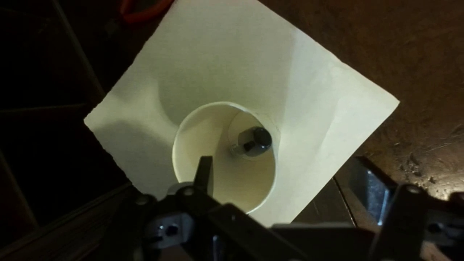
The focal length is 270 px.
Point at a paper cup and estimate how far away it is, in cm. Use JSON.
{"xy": [244, 177], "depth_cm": 23.7}
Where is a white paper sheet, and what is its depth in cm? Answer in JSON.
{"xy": [224, 53], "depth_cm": 30.1}
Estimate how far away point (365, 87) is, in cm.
26.7
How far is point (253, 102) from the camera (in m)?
0.300
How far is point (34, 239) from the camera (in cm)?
23.4
